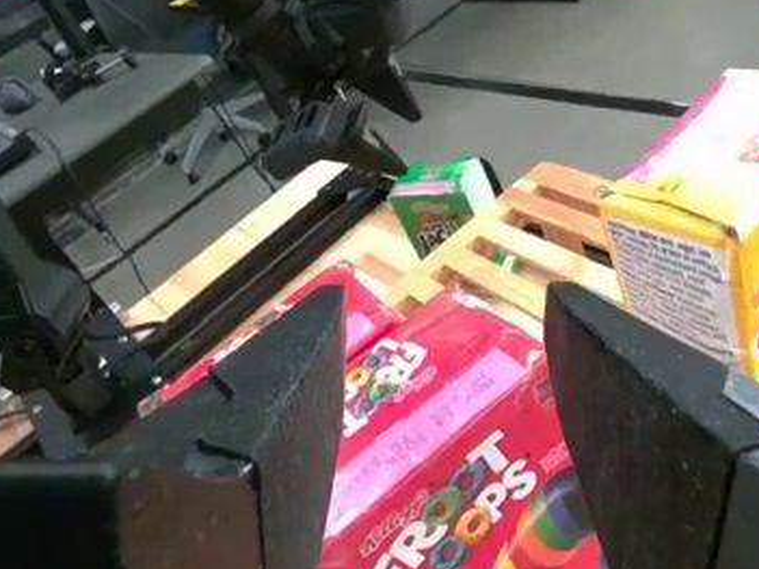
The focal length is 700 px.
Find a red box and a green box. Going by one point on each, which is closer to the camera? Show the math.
Red box: pixel (457, 505), depth ≈ 16.0 cm
Green box: pixel (444, 191), depth ≈ 55.4 cm
Depths: 16.0 < 55.4
Closer: red box
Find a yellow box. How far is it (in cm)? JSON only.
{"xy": [742, 210], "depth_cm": 16.9}
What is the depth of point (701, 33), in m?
2.541
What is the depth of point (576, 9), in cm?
312.9
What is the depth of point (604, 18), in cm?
296.2
